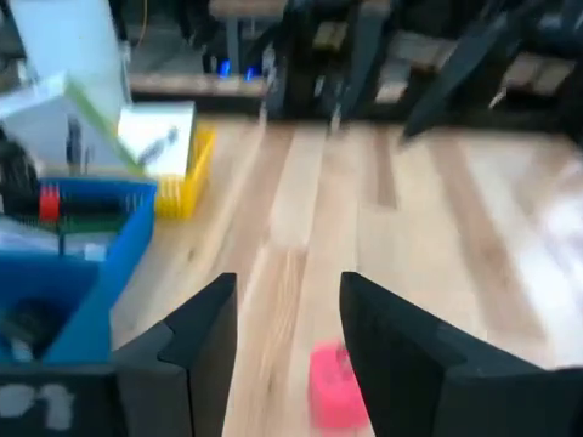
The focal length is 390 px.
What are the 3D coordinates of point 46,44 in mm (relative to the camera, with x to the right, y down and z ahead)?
(-268, -192, 408)

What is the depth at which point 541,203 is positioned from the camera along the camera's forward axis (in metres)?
0.446

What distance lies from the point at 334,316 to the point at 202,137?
0.253 metres

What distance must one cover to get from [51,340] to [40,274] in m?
0.044

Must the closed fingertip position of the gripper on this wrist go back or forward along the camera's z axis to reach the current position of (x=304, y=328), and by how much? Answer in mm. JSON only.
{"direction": "forward", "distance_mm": 182}

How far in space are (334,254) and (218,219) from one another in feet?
0.408

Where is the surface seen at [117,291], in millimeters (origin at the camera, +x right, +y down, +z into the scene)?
(-138, 58, 299)

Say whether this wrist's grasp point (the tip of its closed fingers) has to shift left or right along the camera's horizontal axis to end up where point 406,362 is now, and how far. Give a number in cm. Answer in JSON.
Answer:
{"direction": "right", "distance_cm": 2.0}

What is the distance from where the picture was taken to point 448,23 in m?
0.271

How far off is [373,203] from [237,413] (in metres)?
0.268

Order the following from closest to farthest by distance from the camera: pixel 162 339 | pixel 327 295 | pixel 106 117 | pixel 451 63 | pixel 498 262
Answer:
1. pixel 162 339
2. pixel 451 63
3. pixel 327 295
4. pixel 498 262
5. pixel 106 117

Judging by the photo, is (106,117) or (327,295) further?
(106,117)

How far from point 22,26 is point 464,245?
1.679 feet

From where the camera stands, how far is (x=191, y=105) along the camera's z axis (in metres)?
0.644

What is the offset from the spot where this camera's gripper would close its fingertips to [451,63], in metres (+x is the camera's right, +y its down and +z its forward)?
(0.097, -0.115, 0.141)

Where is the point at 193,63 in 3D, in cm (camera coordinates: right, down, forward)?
(-86.6, -136.6, 341.2)

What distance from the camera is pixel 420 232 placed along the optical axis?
15.51 inches

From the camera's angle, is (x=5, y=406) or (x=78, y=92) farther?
(x=78, y=92)

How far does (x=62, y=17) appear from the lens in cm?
39.8

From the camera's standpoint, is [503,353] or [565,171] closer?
[503,353]

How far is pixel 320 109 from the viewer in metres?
0.592

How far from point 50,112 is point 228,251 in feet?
0.624

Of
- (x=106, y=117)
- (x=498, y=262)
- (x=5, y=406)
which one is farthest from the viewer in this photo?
(x=106, y=117)

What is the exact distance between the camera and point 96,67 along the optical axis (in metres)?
0.443

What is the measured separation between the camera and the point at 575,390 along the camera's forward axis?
4.1cm

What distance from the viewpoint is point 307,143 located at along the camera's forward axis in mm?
552

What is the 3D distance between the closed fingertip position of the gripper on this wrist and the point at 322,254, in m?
0.254
